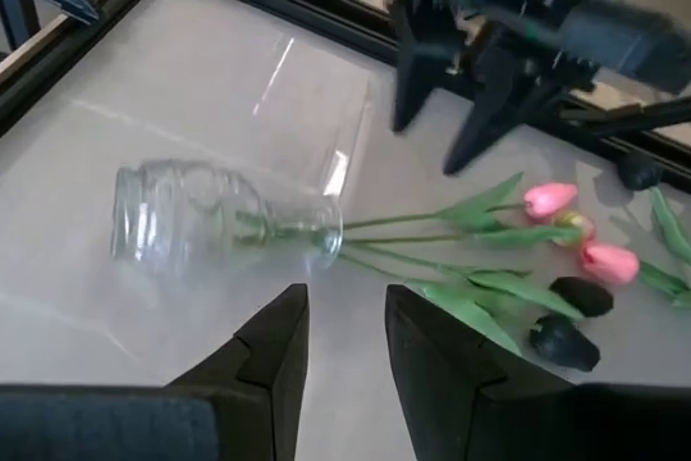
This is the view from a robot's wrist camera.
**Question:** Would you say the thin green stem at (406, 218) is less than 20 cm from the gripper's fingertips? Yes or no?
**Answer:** No.

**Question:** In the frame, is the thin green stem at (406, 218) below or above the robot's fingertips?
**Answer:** Above.

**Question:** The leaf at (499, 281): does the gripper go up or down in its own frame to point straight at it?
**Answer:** Down.

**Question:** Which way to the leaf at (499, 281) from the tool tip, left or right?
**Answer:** Right.

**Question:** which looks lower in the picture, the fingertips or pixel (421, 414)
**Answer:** Pixel (421, 414).

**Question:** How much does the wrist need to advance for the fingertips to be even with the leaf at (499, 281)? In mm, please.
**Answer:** 204 mm.

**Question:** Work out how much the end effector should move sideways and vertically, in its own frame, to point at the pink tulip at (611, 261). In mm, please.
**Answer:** Right: 253 mm, then down: 92 mm.

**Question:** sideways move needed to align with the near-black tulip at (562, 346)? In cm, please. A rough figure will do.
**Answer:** Right: 17 cm.

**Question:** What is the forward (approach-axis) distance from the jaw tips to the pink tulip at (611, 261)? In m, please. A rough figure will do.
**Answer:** 0.24 m.

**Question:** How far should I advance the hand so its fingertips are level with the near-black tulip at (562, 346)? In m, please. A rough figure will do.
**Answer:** 0.16 m.

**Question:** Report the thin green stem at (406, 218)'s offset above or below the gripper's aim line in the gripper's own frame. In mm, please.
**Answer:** Down: 51 mm.

